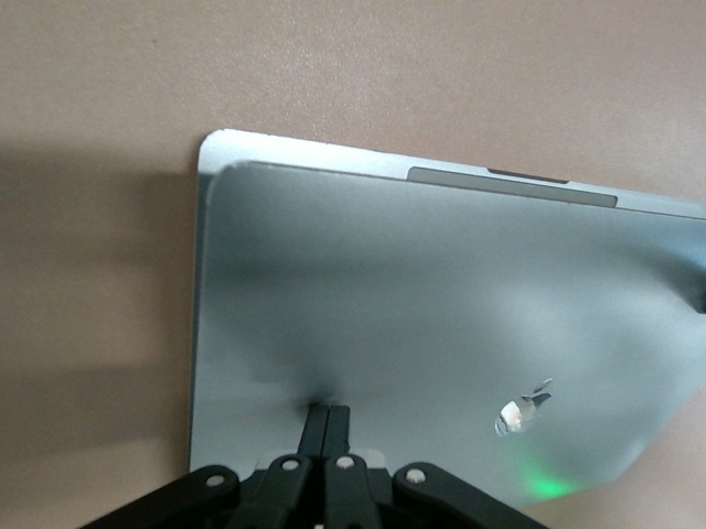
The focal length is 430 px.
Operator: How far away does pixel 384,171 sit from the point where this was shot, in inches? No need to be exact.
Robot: 7in
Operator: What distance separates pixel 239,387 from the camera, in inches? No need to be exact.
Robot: 7in
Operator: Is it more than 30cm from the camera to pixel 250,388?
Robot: no
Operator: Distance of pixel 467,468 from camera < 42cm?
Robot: yes
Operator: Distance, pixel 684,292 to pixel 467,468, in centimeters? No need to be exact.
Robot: 18cm
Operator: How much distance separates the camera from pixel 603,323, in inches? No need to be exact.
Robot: 10in
